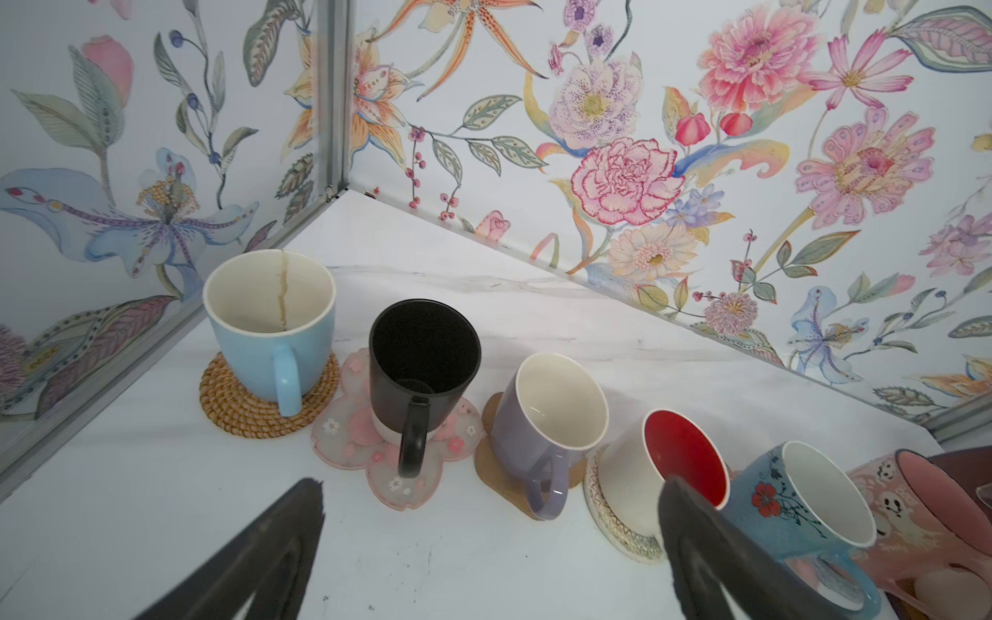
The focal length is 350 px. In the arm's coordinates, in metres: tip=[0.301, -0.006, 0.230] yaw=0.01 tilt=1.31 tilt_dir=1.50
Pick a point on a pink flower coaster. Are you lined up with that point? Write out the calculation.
Pink flower coaster: at (349, 444)
Spot straight below the gripper: below the picture
Offset right in the picture ≈ -0.058 m
Offset up in the picture ≈ 0.113 m
Picture right, in the arm's axes = (cos(yaw), sin(yaw)) = (cos(0.01), sin(0.01)) = (1.000, 0.010)
Picture up, in the arm's axes = (-sin(yaw), cos(yaw)) = (-0.010, 1.000)
Move = offset right * picture right + offset up * picture up = -0.058 * (1.000, 0.010) + 0.113 * (-0.010, 1.000) = (-0.059, 0.112) m
Target = tip + move = (0.301, -0.006) + (-0.059, 0.112) = (0.242, 0.106) m
Distance to move = sqrt((-0.059)^2 + 0.112^2) = 0.127 m
Lined up (within 0.02 m)? 0.127 >= 0.02, so no
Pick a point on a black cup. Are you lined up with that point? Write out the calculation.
Black cup: at (425, 347)
Spot straight below the gripper: below the picture
Offset right in the picture ≈ -0.011 m
Offset up in the picture ≈ 0.182 m
Picture right, in the arm's axes = (cos(yaw), sin(yaw)) = (cos(0.01), sin(0.01)) = (1.000, 0.010)
Picture up, in the arm's axes = (-sin(yaw), cos(yaw)) = (-0.010, 1.000)
Move = offset right * picture right + offset up * picture up = -0.011 * (1.000, 0.010) + 0.182 * (-0.010, 1.000) = (-0.013, 0.182) m
Target = tip + move = (0.301, -0.006) + (-0.013, 0.182) = (0.288, 0.176) m
Distance to move = sqrt((-0.013)^2 + 0.182^2) = 0.182 m
Lined up (within 0.02 m)? 0.182 >= 0.02, so no
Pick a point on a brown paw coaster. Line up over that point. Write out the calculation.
Brown paw coaster: at (491, 472)
Spot straight below the gripper: below the picture
Offset right in the picture ≈ 0.072 m
Offset up in the picture ≈ 0.106 m
Picture right, in the arm's axes = (cos(yaw), sin(yaw)) = (cos(0.01), sin(0.01)) = (1.000, 0.010)
Picture up, in the arm's axes = (-sin(yaw), cos(yaw)) = (-0.010, 1.000)
Move = offset right * picture right + offset up * picture up = 0.072 * (1.000, 0.010) + 0.106 * (-0.010, 1.000) = (0.071, 0.107) m
Target = tip + move = (0.301, -0.006) + (0.071, 0.107) = (0.372, 0.101) m
Distance to move = sqrt(0.071^2 + 0.107^2) = 0.128 m
Lined up before moving (within 0.02 m)? 0.128 >= 0.02, so no
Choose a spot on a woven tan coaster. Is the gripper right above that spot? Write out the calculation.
Woven tan coaster: at (235, 409)
Spot straight below the gripper: below the picture
Offset right in the picture ≈ -0.153 m
Offset up in the picture ≈ 0.125 m
Picture right, in the arm's axes = (cos(yaw), sin(yaw)) = (cos(0.01), sin(0.01)) = (1.000, 0.010)
Picture up, in the arm's axes = (-sin(yaw), cos(yaw)) = (-0.010, 1.000)
Move = offset right * picture right + offset up * picture up = -0.153 * (1.000, 0.010) + 0.125 * (-0.010, 1.000) = (-0.154, 0.123) m
Target = tip + move = (0.301, -0.006) + (-0.154, 0.123) = (0.147, 0.117) m
Distance to move = sqrt((-0.154)^2 + 0.123^2) = 0.197 m
Lined up (within 0.02 m)? 0.197 >= 0.02, so no
